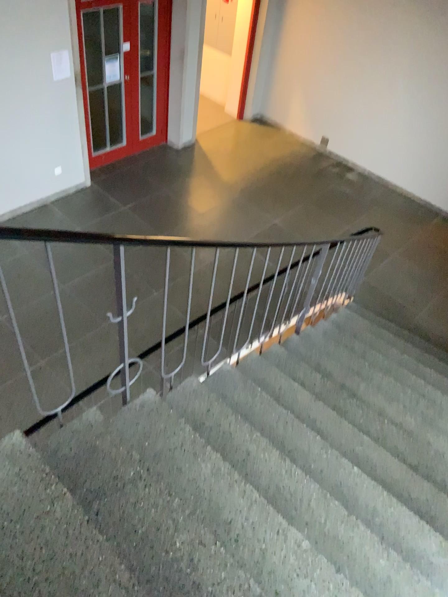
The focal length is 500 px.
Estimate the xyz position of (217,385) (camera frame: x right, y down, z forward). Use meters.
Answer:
(-0.03, 0.50, 2.68)

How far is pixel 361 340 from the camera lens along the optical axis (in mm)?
4195

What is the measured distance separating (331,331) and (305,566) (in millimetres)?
2455

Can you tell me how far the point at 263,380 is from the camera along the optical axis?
9.60 ft

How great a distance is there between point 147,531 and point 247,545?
39 centimetres

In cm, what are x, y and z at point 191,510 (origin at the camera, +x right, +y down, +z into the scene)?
(-12, 81, 184)

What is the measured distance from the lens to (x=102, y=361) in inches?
177

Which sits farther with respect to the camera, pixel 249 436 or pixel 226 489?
pixel 249 436

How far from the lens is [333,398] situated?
3090 mm

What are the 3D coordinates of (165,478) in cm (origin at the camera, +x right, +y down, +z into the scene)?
(-22, 71, 190)

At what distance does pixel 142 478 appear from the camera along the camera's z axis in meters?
1.85

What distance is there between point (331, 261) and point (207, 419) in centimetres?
191

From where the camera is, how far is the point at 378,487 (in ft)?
8.00

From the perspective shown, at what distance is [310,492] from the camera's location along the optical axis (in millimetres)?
2197

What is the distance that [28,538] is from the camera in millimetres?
1472

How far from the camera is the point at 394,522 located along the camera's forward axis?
7.36 feet

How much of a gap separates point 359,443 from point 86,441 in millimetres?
1561

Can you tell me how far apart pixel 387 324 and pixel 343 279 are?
1065mm

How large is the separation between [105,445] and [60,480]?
242 mm
